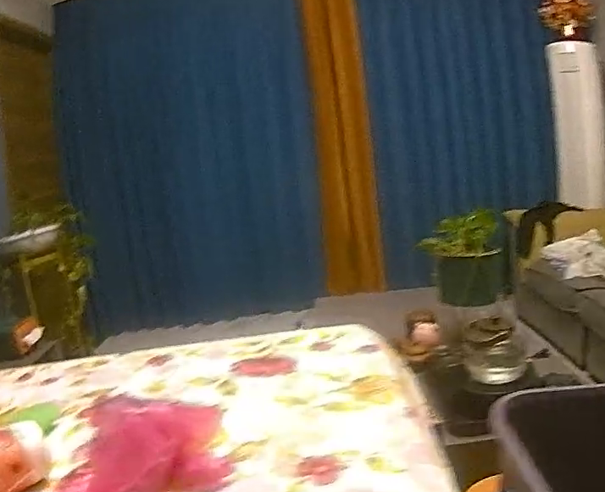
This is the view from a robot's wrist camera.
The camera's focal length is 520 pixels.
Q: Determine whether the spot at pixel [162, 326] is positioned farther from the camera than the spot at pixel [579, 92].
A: yes
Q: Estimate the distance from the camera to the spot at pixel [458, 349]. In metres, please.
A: 1.18
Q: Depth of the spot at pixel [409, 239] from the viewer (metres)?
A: 3.37
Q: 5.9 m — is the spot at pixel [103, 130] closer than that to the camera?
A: yes
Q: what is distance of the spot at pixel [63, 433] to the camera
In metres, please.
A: 0.47
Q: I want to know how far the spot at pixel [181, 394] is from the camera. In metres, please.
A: 0.54
